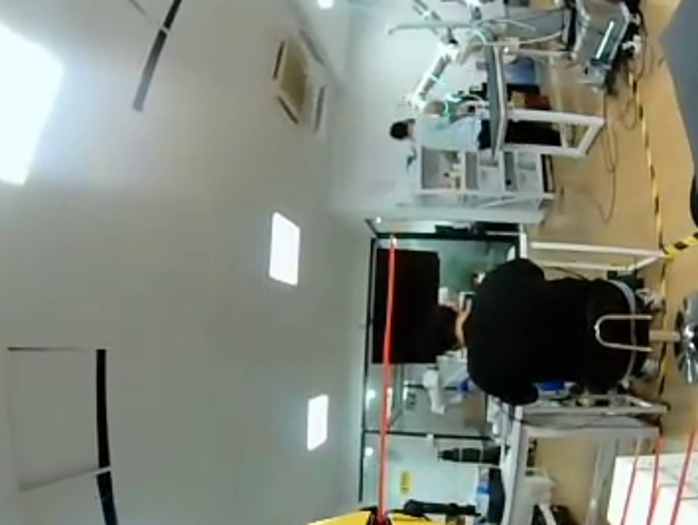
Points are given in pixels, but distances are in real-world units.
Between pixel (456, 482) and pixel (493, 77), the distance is 5.1 metres.
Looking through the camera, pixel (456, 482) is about 5.2 metres away.
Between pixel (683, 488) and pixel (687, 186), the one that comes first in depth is pixel (683, 488).
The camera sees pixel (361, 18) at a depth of 5.2 metres.
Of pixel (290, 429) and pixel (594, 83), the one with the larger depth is pixel (290, 429).
